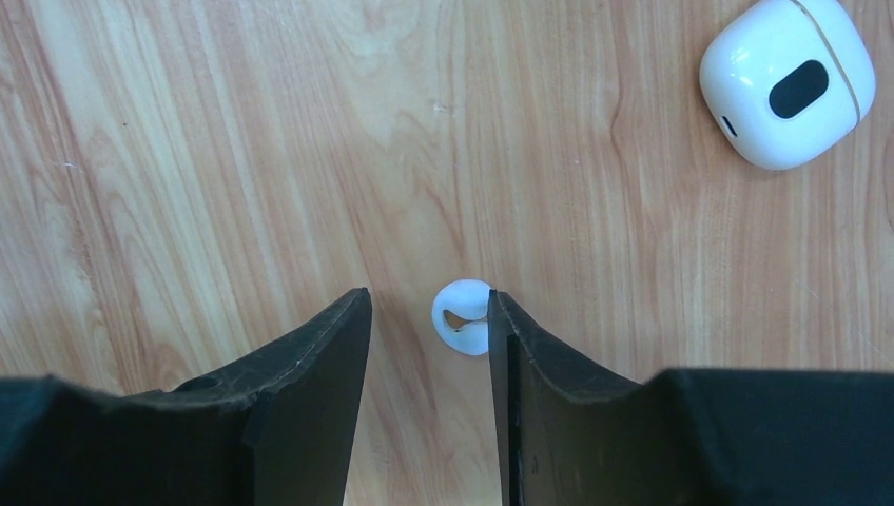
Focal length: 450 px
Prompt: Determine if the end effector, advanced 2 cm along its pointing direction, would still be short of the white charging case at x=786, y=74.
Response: Yes

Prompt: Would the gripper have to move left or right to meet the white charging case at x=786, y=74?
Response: That's right.

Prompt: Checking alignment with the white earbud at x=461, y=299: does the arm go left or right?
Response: The white earbud at x=461, y=299? right.

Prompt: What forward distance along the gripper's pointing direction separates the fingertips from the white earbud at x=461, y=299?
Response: Around 1.0 cm forward.

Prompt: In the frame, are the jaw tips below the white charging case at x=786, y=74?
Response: Yes.

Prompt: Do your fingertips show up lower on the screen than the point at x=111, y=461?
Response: No.

